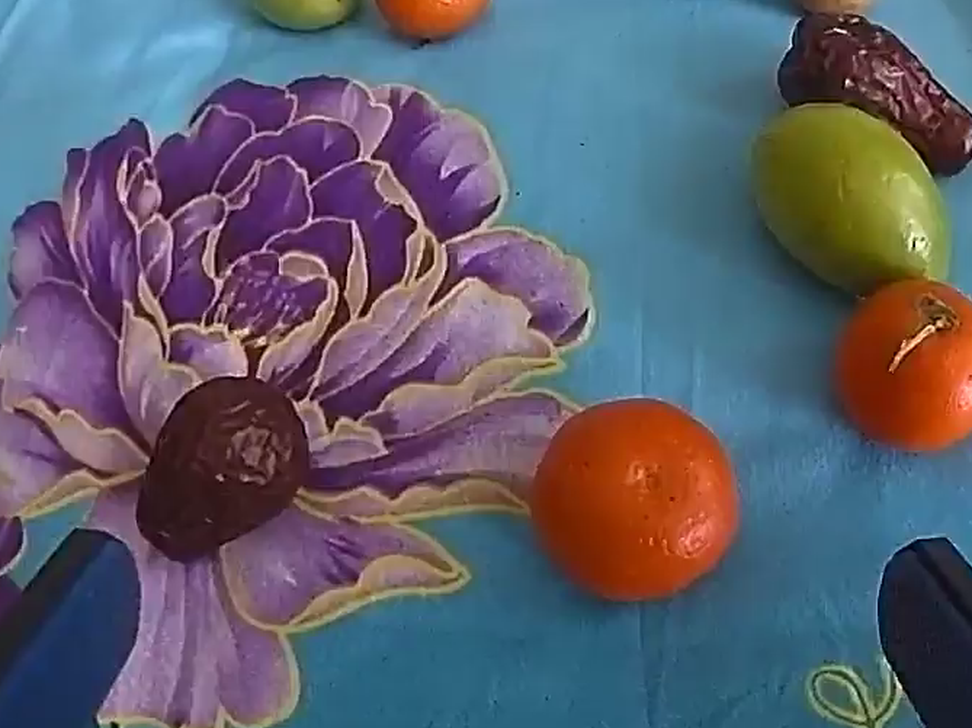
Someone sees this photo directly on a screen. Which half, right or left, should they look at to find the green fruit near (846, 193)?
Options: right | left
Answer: right
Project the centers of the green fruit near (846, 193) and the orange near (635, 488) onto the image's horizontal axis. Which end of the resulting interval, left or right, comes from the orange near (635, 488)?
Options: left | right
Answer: left
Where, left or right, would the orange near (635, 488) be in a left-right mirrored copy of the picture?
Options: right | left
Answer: left
